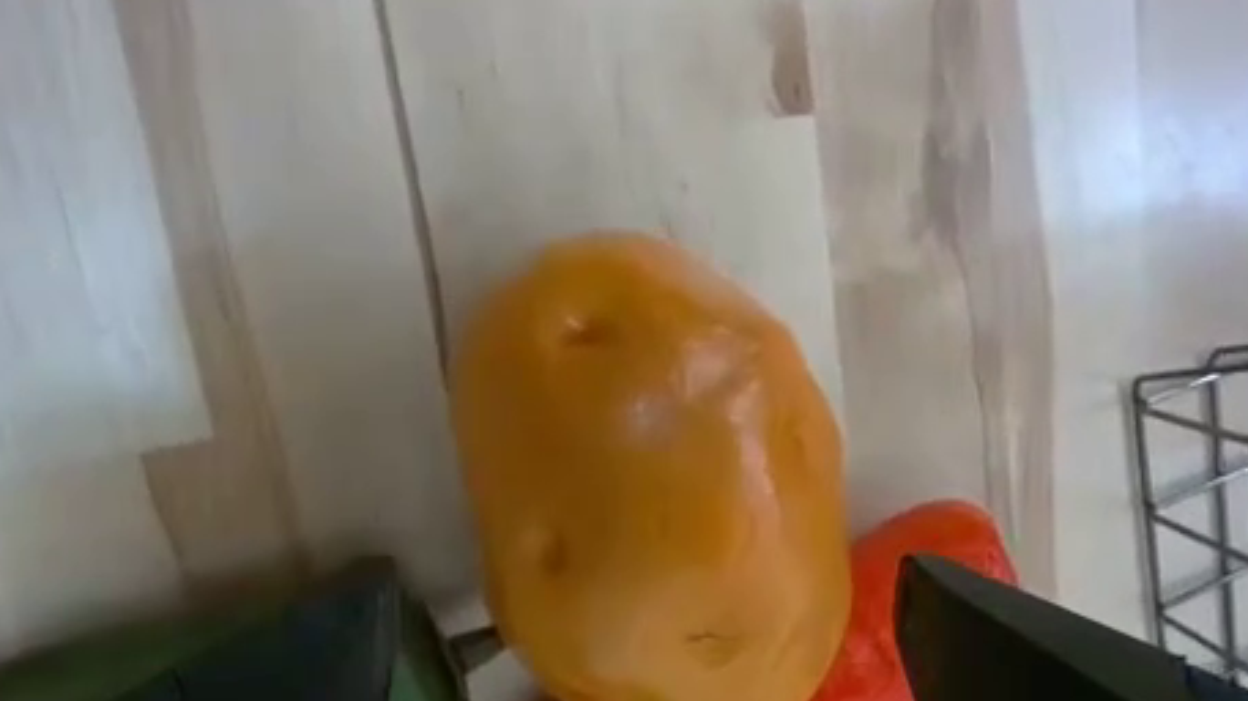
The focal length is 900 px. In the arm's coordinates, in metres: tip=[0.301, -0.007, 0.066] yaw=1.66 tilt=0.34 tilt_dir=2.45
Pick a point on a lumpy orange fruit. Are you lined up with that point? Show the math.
Lumpy orange fruit: pixel (655, 499)
Going straight down, the gripper lands at: (622, 560)
Error right in the picture ~ 0.006 m
Error up in the picture ~ 0.009 m
Picture right, in the arm's axes = (cos(yaw), sin(yaw)) = (cos(1.66), sin(1.66)) = (-0.089, 0.996)
Picture up, in the arm's axes = (-sin(yaw), cos(yaw)) = (-0.996, -0.089)
Move = error right * picture right + error up * picture up = 0.006 * (-0.089, 0.996) + 0.009 * (-0.996, -0.089) = (-0.009, 0.005) m
New position = tip + move = (0.301, -0.007) + (-0.009, 0.005) = (0.292, -0.002) m
Length of the move = sqrt((-0.009)**2 + 0.005**2) = 0.010 m
Lined up (within 0.02 m)? 0.010 < 0.02, so yes
